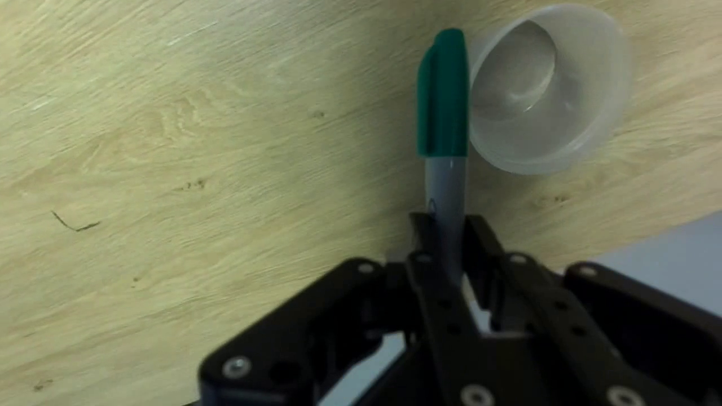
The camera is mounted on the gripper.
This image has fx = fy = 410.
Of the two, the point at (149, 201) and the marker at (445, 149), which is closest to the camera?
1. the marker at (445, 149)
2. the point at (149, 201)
1
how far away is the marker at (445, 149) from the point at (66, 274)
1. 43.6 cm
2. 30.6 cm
1
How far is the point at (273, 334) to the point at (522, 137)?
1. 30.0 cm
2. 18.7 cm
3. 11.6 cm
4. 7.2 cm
1
